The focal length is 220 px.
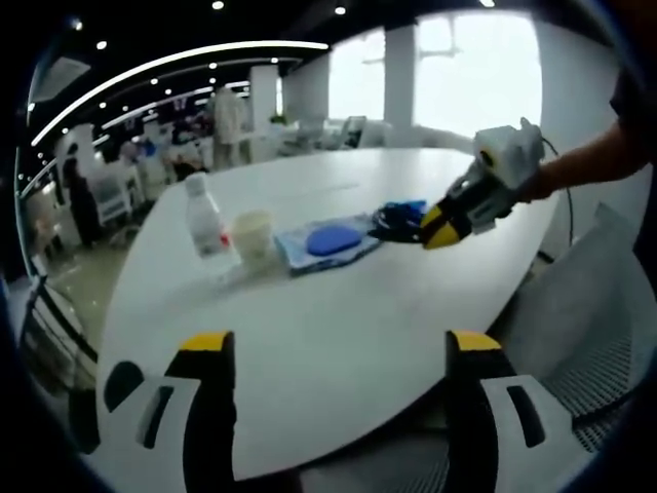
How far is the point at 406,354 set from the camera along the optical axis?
0.22 metres

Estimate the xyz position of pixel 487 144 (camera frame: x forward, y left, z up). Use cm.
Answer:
(17.2, -15.7, 10.3)

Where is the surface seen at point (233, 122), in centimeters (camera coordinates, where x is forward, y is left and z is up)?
(213.4, 125.6, 145.2)

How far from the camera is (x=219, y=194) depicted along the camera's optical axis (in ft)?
2.23

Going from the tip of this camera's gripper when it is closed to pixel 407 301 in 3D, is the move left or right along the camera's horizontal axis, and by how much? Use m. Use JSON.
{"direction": "right", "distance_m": 0.103}

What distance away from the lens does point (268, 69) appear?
160.03 inches

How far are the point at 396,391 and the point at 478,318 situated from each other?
16.6cm

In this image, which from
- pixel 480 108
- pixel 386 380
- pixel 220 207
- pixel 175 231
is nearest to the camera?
pixel 386 380

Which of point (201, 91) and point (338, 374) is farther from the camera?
point (201, 91)

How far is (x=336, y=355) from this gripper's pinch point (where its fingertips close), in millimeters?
129

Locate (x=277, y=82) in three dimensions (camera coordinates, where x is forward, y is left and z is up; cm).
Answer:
(438.7, 154.8, 414.8)

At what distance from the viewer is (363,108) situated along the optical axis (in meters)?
3.35

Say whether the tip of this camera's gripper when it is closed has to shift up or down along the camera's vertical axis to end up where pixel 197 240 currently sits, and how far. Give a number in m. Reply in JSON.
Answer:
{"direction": "up", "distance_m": 0.053}

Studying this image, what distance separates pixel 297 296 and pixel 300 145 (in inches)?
114.86

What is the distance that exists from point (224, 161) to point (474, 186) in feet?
9.49

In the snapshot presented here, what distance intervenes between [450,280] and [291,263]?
263mm

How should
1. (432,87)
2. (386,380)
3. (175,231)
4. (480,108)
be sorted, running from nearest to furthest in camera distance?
(386,380), (175,231), (480,108), (432,87)

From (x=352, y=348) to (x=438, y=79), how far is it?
3.03m

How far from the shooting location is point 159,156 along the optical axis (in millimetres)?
1925

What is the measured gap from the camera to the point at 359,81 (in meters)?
3.15

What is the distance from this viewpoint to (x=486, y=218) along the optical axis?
218 mm

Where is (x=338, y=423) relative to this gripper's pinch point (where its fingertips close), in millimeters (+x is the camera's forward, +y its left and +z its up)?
(34, -3, -125)

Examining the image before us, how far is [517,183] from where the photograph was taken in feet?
0.54

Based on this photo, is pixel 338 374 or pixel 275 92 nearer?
pixel 338 374

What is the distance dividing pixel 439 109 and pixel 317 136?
5.530ft

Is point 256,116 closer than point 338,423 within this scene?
No

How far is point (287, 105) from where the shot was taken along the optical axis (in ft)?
17.18
